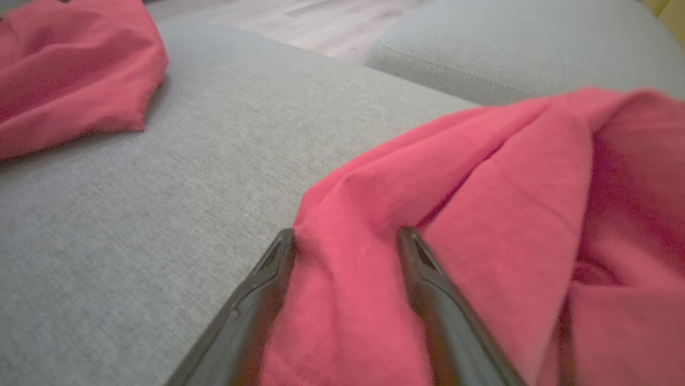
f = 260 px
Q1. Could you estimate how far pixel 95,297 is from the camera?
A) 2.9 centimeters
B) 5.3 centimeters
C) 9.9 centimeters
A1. C

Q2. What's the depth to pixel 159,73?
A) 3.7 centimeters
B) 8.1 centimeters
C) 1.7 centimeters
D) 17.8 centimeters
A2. D

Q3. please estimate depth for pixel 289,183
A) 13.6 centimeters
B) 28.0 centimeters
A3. A

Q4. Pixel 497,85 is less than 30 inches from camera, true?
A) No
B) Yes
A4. B

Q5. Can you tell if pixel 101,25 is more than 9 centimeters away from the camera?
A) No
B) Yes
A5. B

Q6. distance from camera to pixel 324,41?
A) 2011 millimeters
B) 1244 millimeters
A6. B

